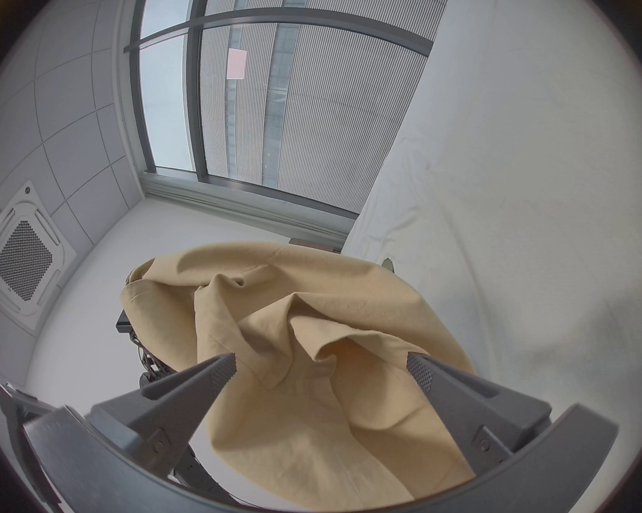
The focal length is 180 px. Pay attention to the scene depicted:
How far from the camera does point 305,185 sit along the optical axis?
1.637 metres

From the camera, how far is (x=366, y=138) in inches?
48.27

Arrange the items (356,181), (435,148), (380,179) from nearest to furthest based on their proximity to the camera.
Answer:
1. (435,148)
2. (380,179)
3. (356,181)

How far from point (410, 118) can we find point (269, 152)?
117.2 centimetres

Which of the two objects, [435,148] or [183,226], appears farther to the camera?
[183,226]

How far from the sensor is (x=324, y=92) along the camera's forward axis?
104.4cm

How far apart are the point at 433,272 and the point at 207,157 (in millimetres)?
2114

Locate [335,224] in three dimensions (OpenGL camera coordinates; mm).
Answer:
(119, 268, -1556)

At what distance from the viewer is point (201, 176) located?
166.0cm

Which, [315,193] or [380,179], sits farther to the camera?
[315,193]

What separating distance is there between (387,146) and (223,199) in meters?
1.490

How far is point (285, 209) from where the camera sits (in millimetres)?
1550

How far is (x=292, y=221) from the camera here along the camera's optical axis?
1.616 metres

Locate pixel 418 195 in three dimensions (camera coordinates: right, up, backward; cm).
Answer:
(28.0, 17.7, -48.2)

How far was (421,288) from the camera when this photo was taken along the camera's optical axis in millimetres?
361

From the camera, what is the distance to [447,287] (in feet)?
0.932

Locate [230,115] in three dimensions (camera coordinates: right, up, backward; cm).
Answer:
(-76.4, 119.9, -124.4)

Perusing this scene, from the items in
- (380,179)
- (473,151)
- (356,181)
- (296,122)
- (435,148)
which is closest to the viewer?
(473,151)

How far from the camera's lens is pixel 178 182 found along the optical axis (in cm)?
154.2

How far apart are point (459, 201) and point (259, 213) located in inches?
62.41

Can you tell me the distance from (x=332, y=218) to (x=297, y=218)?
0.301 meters

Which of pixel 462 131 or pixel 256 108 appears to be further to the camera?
pixel 256 108

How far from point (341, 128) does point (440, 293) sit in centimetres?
136.9
